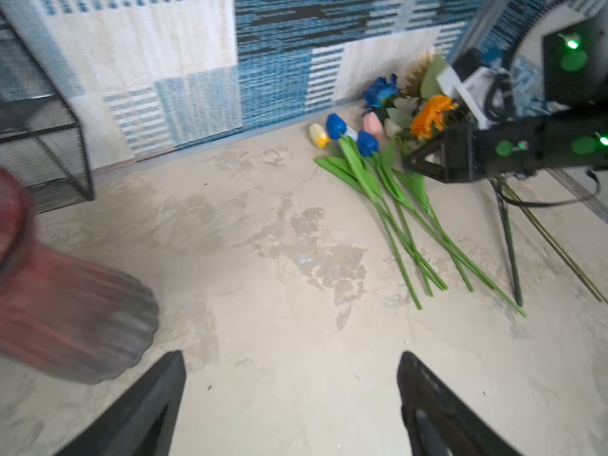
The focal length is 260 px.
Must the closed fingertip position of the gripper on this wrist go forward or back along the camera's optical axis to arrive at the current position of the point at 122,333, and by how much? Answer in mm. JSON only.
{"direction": "forward", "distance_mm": 135}

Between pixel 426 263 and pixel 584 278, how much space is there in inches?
9.36

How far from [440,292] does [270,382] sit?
0.858 feet

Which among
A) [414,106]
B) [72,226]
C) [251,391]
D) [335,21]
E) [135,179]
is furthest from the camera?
[414,106]

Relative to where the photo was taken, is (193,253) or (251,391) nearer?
(251,391)

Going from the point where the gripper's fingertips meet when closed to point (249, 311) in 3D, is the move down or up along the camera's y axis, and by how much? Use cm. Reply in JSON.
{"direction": "down", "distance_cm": 5.1}

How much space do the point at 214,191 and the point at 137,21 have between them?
21.9 cm

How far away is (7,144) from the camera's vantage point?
29.2 centimetres

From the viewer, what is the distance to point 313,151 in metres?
0.472

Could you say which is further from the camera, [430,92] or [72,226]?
[430,92]

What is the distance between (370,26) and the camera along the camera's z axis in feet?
1.539

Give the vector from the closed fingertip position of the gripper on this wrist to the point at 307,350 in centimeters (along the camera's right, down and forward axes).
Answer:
(1.0, 9.1, 22.1)

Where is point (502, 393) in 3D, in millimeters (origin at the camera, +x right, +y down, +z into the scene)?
(240, 188, 333)

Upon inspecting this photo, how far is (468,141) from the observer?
11.98 inches

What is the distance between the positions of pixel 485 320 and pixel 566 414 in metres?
0.117

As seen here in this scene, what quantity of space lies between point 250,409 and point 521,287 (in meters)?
0.418

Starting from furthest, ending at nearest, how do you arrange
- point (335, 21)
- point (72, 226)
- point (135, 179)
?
point (335, 21)
point (135, 179)
point (72, 226)

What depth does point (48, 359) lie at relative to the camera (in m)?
0.179

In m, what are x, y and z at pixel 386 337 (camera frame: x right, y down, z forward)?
(0.104, 0.131, 0.339)

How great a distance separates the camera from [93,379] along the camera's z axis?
23.8 centimetres

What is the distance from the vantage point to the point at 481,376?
33.8cm

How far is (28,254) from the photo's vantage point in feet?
0.426

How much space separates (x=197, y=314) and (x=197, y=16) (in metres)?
0.363

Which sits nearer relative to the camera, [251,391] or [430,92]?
[251,391]

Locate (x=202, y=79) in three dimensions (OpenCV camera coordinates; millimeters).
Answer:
(-159, -218, 384)

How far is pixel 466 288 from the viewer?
39.2 cm

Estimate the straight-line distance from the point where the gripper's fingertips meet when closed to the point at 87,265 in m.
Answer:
0.199
